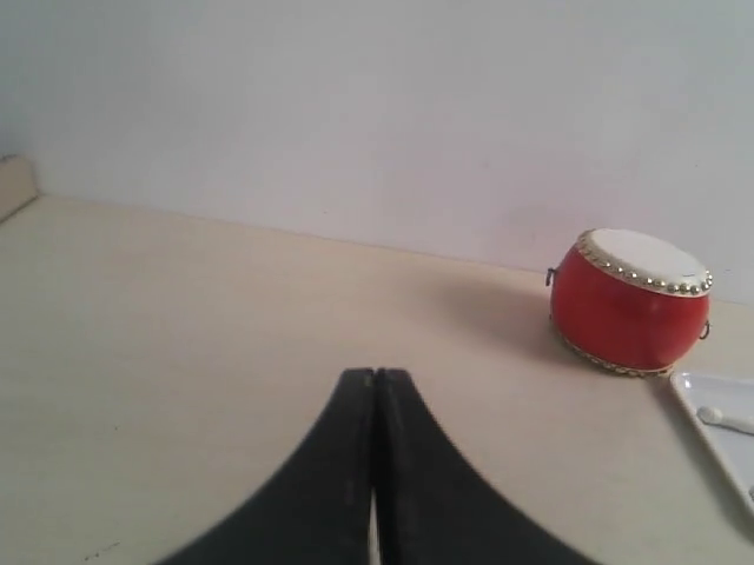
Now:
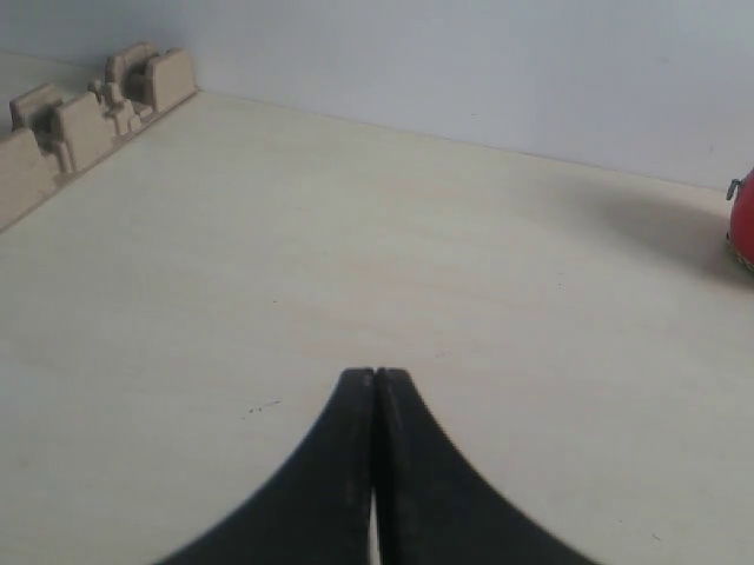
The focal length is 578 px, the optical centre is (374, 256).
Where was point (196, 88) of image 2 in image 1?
[37, 193]
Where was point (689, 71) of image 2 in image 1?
[507, 174]
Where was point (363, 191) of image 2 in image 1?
[218, 294]
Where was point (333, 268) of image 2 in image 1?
[184, 383]
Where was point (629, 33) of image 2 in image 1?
[455, 143]
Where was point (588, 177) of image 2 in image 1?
[433, 267]
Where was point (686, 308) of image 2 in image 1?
[519, 390]
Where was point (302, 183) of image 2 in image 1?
[152, 290]
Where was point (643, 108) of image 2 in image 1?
[474, 206]
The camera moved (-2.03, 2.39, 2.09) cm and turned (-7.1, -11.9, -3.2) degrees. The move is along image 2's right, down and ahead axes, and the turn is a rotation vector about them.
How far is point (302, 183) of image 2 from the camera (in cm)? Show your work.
Same point in image 1: (152, 290)
Lens distortion: small
Without the rotation = (152, 290) rotated by (7.1, 11.9, 3.2) degrees = (282, 210)
Disparity in y = 210 - 183 = 27 px
Pixels from centre = 210 - 256 = -46 px
Depth = (focal length · move down - pixels from centre · move ahead) / disparity = (578 · 2.39 - (-46) · 2.09) / 27 = (1381.42 - (-96.14)) / 27 = 1477.56 / 27 = 54.7 cm
